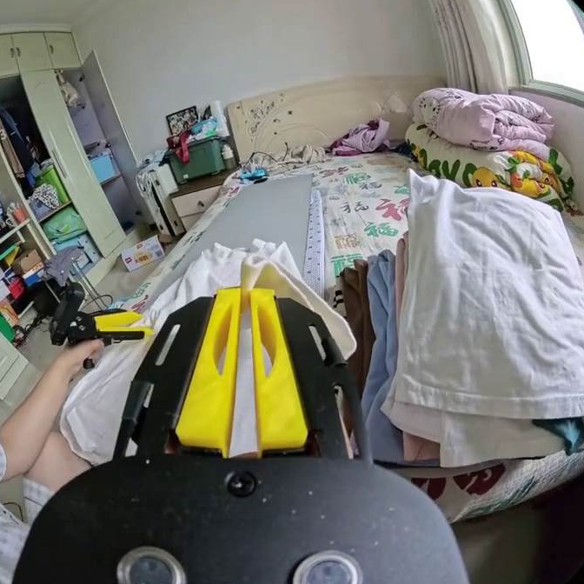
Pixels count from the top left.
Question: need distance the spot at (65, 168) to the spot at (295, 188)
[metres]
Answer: About 2.331 m.

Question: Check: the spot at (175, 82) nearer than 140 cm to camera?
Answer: No.

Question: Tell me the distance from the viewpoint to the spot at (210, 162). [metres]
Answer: About 2.043 m.

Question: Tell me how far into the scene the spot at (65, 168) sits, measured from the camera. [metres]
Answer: About 1.557 m.

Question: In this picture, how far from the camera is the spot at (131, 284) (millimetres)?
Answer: About 1925 mm.

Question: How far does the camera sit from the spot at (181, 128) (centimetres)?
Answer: About 209.2 cm.

